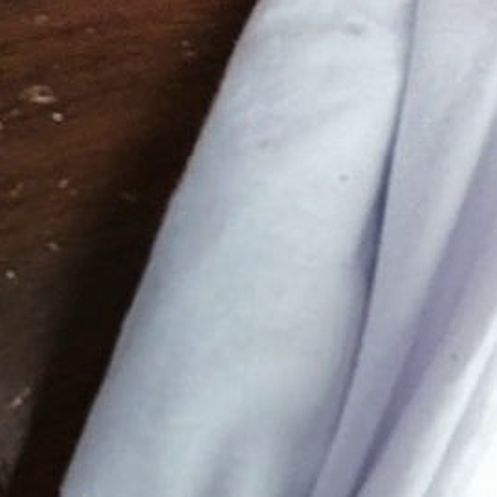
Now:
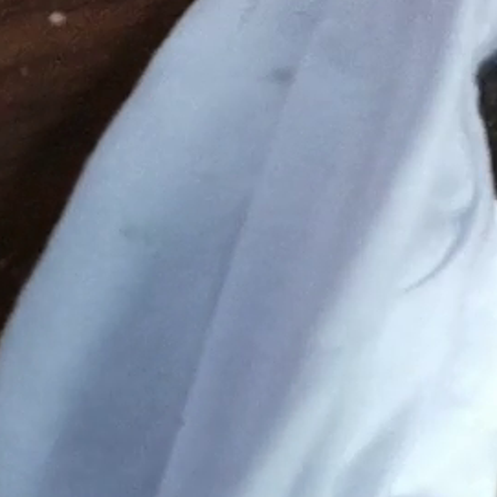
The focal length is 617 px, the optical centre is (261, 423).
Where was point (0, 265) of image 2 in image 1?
[61, 184]
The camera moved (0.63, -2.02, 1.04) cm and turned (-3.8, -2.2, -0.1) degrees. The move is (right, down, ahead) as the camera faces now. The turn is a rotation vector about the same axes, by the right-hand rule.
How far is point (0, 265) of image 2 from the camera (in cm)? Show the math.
Match in image 1: (61, 184)
Lens distortion: too large to triangulate
Estimated depth ~ 6.9 cm
